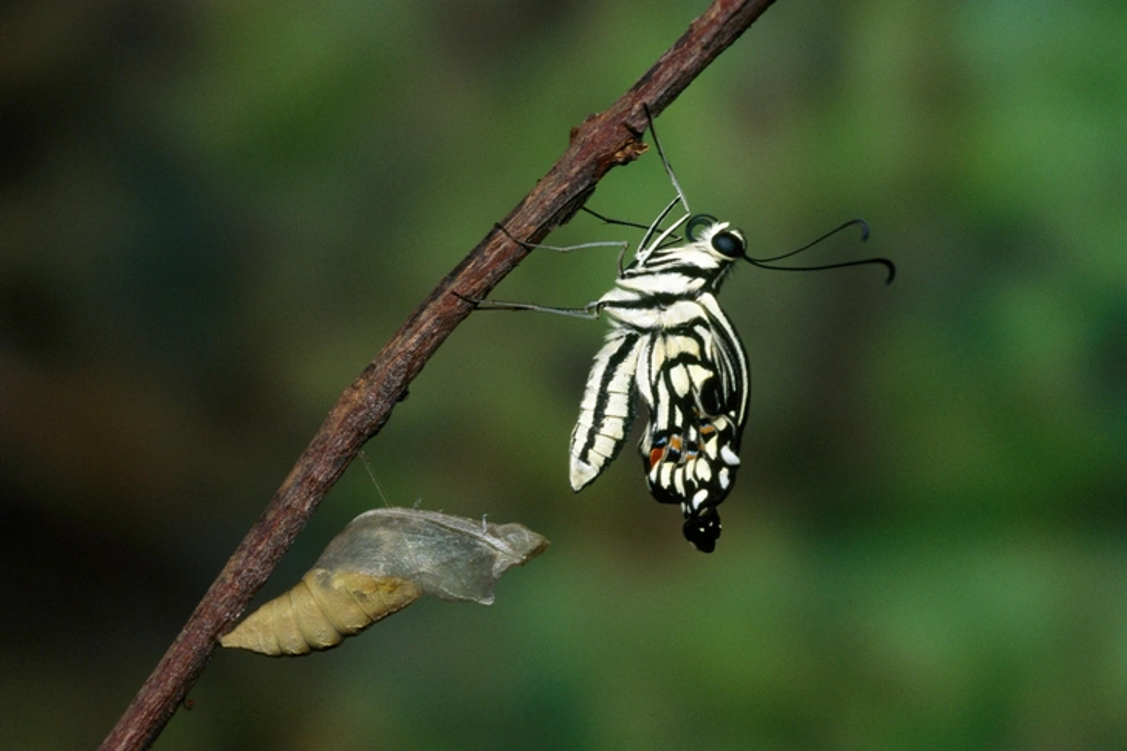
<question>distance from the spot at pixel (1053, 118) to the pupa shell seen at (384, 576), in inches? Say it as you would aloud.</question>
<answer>Four inches</answer>
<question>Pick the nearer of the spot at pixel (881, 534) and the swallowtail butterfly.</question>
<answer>The swallowtail butterfly</answer>
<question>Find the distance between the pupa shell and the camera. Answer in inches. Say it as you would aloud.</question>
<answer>Five inches</answer>
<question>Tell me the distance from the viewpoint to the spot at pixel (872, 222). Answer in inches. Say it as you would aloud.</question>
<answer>Seven inches</answer>
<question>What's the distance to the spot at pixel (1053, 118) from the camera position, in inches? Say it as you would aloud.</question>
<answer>Seven inches</answer>
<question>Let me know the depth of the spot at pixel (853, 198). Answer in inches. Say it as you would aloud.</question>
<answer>Seven inches</answer>
